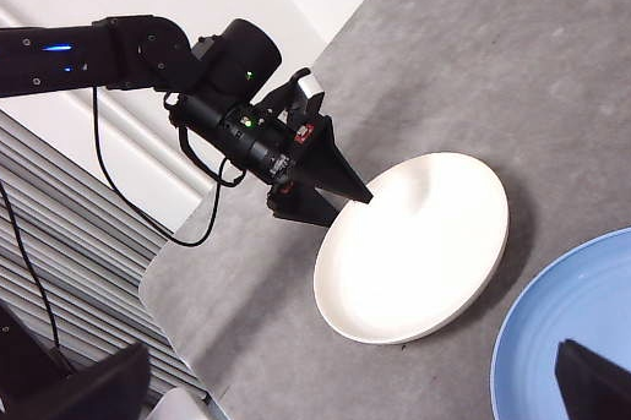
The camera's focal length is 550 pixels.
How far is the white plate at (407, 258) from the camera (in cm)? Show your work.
Physical size ≈ 19.0 cm
Edge pixels: (330, 325), (495, 175)
Size in pixels = √((495 − 330)² + (325 − 175)²) = 223 px
Depth = focal length × physical size / size in pixels = 550 × 19.0 / 223 = 46.9 cm
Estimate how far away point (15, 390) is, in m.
0.470
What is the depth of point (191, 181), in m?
1.470
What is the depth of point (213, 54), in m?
0.457
